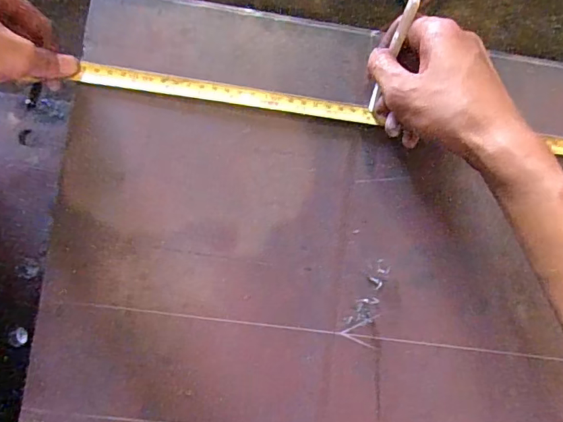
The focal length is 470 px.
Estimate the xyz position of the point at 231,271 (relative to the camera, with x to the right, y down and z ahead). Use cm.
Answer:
(-3.8, 4.6, 36.3)

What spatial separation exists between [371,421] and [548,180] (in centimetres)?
22.3

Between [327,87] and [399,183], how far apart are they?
95 mm

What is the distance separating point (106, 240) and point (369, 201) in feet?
0.660

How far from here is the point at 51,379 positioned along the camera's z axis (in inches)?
13.68

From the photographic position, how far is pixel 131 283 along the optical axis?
35.6 cm

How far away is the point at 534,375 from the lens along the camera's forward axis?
354mm

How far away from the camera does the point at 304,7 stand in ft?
3.809

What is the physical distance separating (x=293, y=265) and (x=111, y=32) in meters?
0.228

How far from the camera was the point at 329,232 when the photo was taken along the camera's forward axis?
1.199 feet

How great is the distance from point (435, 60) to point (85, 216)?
271 mm

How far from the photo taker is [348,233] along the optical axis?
1.198 ft

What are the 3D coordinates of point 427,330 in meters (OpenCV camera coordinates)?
(0.114, 0.094, 0.361)

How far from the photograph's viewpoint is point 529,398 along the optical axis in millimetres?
356

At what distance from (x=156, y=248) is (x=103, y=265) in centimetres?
3.9

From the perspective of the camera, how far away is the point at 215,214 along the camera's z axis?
36.4cm

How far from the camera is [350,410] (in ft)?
1.168

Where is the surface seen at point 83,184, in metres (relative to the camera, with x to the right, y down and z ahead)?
(-0.147, -0.020, 0.361)
